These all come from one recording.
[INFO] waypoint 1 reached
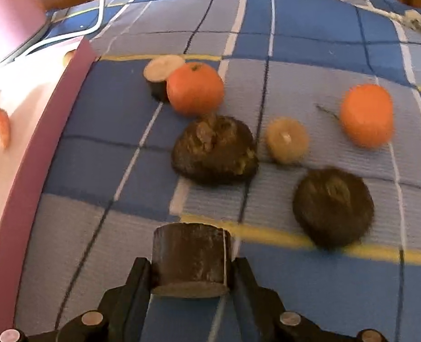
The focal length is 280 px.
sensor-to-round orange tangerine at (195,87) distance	17.3 centimeters.
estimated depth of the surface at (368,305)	10.9 centimeters.
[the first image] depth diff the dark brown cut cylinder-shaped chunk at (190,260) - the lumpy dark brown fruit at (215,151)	-4.7 centimeters.
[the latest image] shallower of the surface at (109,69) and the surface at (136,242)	The surface at (136,242).
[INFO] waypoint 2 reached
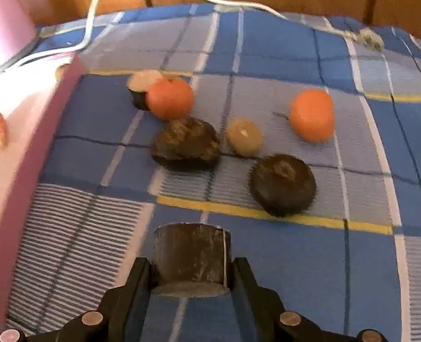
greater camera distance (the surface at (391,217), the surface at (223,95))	The surface at (223,95).
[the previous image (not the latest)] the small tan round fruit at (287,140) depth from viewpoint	14.9 centimeters.
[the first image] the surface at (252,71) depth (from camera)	21.8 centimeters.
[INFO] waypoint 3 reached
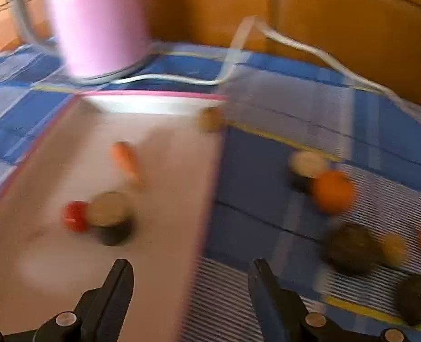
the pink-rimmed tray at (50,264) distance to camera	18.7 centimeters.
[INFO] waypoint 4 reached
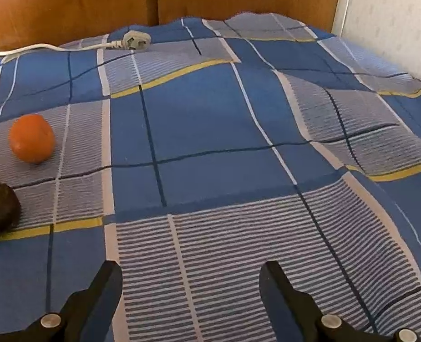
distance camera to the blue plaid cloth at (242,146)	22.4 centimeters.
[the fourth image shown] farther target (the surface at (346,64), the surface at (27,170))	The surface at (346,64).
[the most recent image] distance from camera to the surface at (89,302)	7.8 centimeters.
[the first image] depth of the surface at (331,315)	11.0 centimeters.
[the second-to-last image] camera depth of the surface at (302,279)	18.9 centimeters.
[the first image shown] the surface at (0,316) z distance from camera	10.7 centimeters.
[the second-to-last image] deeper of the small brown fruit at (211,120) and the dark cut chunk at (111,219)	The small brown fruit.
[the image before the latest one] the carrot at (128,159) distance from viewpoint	24.7 centimeters.
